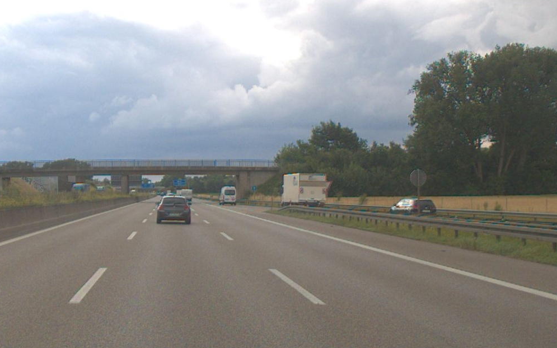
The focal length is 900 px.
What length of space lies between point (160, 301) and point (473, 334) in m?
4.63

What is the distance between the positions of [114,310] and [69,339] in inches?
97.1

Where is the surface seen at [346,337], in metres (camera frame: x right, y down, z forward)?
(0.73, 1.71, 10.01)

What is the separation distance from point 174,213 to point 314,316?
33.3m

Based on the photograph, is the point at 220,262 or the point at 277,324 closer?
the point at 277,324

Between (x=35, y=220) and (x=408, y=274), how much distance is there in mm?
23162

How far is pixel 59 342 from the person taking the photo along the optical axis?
9300 millimetres

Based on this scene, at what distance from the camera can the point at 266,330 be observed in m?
10.5

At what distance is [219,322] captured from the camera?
35.8 ft

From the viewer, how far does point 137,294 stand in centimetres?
1383

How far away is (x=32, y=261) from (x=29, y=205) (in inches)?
684

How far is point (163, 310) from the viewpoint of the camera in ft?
39.3

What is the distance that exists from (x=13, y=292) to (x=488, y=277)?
30.1 feet

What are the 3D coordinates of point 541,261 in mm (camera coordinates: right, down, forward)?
(6396, 2036, 22798)

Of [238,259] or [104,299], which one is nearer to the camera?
[104,299]

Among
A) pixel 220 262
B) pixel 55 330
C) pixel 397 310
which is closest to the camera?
pixel 55 330

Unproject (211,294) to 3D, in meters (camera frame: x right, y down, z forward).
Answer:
(-1.05, 1.79, 14.06)

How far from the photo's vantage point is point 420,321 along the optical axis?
37.6 ft

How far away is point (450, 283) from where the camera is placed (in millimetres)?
16674

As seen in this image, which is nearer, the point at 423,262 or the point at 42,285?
the point at 42,285

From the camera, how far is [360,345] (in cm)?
951

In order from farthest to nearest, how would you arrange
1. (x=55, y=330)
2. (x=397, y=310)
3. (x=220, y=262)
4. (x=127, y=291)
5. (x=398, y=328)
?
(x=220, y=262)
(x=127, y=291)
(x=397, y=310)
(x=398, y=328)
(x=55, y=330)

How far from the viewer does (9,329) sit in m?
10.1
